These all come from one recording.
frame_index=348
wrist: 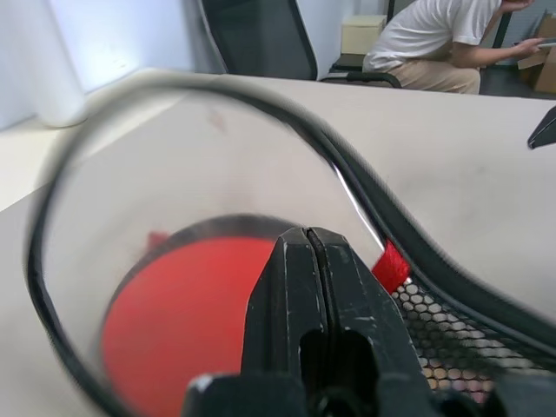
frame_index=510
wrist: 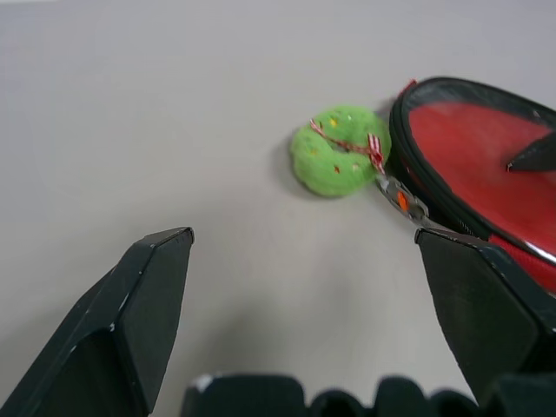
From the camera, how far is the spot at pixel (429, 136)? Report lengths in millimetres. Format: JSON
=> {"answer_mm": 222}
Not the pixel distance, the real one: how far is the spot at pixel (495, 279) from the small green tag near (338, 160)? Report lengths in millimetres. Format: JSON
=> {"answer_mm": 133}
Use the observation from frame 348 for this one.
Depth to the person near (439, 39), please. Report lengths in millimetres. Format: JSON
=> {"answer_mm": 1406}
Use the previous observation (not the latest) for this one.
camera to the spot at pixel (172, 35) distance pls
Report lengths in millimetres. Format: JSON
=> {"answer_mm": 851}
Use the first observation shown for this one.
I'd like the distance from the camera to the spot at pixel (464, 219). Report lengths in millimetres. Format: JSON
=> {"answer_mm": 301}
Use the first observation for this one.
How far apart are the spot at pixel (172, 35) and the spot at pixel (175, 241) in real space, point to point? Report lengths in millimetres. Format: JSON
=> {"answer_mm": 774}
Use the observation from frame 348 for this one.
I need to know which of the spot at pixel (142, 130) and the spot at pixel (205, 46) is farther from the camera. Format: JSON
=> {"answer": "spot at pixel (205, 46)"}
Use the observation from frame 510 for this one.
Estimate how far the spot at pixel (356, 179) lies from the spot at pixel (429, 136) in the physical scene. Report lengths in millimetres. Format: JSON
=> {"answer_mm": 70}
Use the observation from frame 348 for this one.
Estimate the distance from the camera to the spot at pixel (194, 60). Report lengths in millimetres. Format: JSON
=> {"answer_mm": 940}
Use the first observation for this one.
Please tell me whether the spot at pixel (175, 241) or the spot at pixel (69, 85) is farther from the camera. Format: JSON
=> {"answer": "spot at pixel (69, 85)"}
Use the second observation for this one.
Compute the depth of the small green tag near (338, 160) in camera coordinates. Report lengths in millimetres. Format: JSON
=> {"answer_mm": 194}
